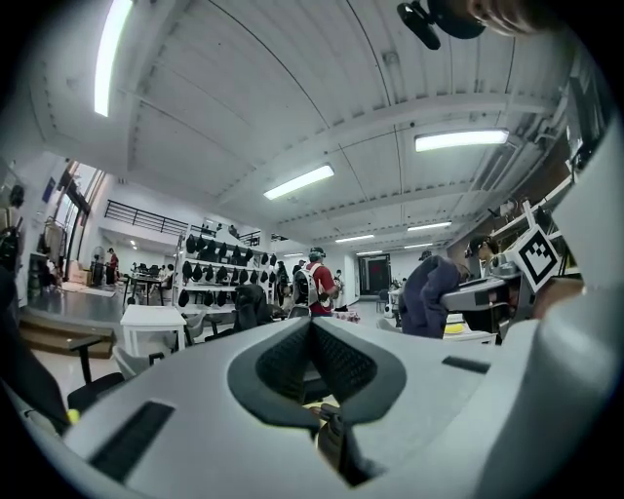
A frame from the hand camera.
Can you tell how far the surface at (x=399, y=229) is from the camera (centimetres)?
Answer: roughly 439.0 cm
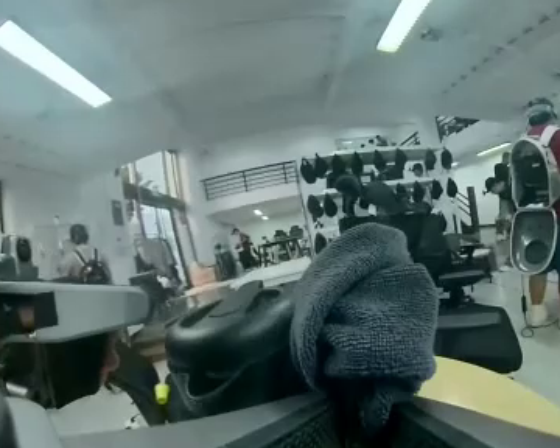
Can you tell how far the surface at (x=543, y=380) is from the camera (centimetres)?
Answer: roughly 55.4 cm
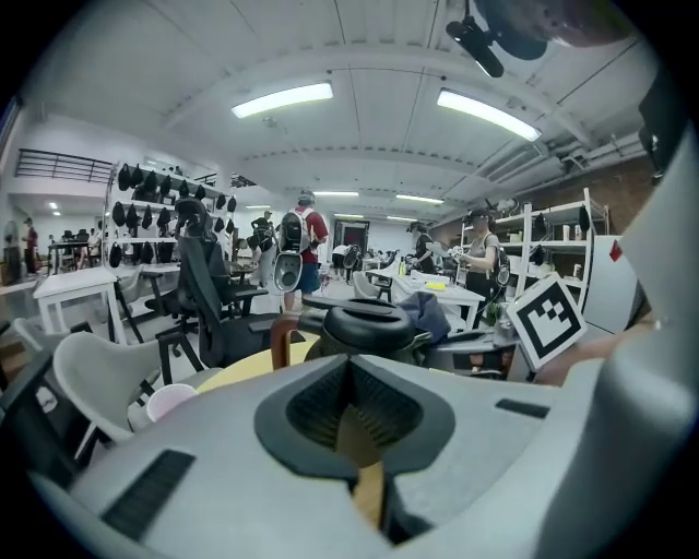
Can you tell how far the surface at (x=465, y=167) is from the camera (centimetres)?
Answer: roughly 240.2 cm
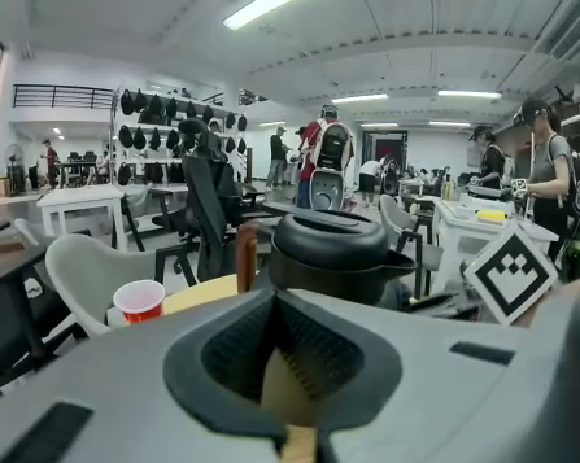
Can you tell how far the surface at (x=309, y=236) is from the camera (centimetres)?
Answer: roughly 13.8 cm
